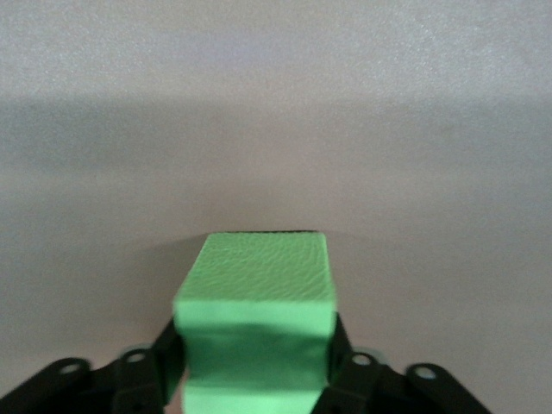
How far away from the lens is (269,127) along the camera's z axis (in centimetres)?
15.6

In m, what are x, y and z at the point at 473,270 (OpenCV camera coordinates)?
(0.109, 0.033, 0.185)

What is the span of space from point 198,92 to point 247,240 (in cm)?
7.2

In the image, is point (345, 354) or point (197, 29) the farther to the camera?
point (197, 29)

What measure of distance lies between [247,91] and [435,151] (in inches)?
3.70

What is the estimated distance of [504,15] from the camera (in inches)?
5.61

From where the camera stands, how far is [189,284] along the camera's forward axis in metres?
0.128

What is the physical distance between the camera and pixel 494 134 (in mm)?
160

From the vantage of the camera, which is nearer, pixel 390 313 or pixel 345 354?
pixel 345 354

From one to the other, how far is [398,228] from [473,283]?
0.191ft

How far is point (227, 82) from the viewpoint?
149 millimetres

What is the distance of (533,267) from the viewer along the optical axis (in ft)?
0.607

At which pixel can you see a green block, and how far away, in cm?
(256, 285), 12.7 cm

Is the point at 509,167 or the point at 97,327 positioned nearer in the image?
the point at 509,167

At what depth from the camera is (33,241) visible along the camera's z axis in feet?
0.570

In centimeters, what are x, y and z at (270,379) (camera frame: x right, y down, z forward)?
(-0.3, 6.6, 12.9)

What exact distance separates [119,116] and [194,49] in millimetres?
46

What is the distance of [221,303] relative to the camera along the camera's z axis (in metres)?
0.119
